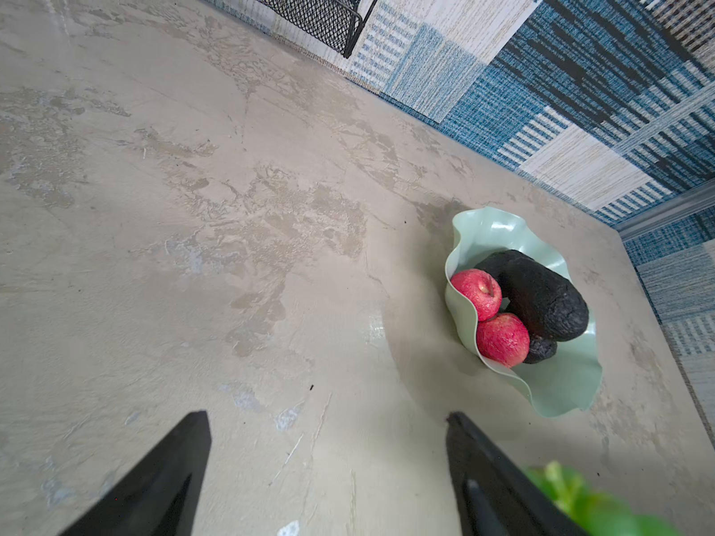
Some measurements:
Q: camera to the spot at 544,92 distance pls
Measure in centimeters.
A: 54.1
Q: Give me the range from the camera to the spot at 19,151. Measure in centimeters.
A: 21.1
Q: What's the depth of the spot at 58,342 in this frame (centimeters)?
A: 18.3
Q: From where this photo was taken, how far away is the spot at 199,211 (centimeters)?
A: 26.8
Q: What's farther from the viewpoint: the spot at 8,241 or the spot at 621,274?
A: spot at 621,274
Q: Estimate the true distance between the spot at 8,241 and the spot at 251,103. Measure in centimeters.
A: 26.7
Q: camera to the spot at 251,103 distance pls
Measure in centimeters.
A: 35.5
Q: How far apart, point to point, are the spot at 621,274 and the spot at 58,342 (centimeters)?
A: 89.4
